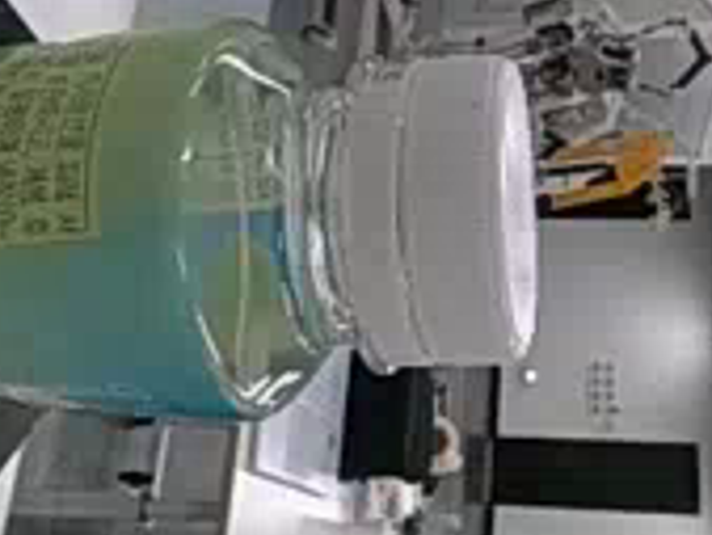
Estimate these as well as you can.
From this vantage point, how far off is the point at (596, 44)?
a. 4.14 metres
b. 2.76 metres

a. 4.14 metres

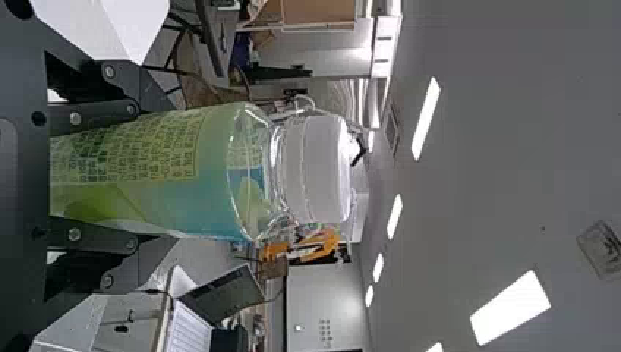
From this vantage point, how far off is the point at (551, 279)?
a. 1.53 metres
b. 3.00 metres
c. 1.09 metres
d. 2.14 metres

d. 2.14 metres

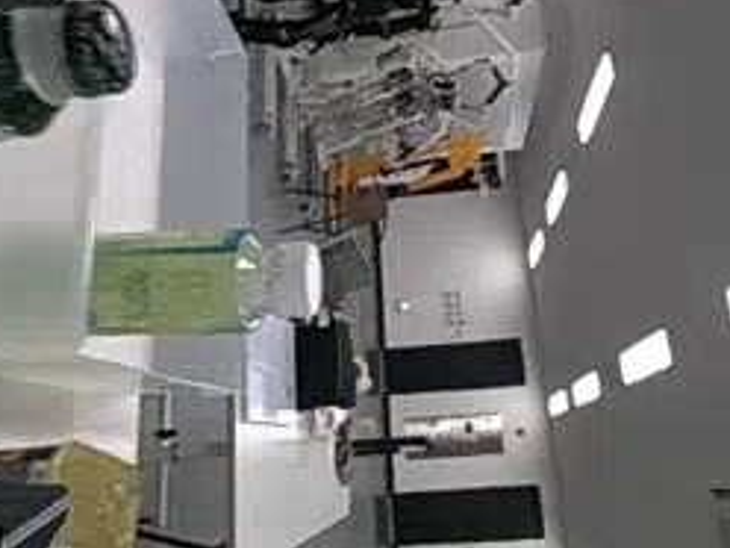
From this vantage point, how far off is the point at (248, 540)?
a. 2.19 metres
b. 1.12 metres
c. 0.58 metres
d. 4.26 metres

b. 1.12 metres

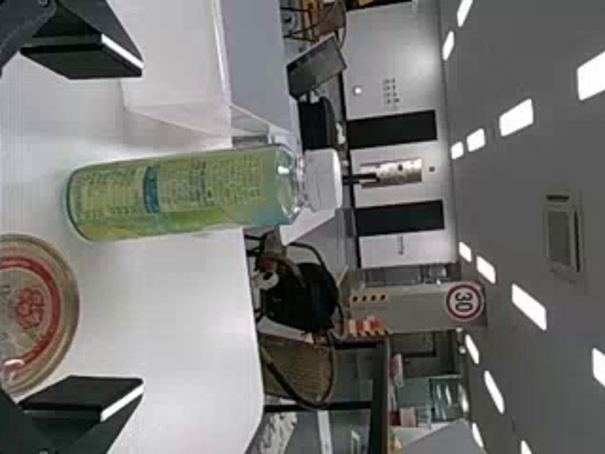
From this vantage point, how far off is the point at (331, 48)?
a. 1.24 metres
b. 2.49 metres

a. 1.24 metres

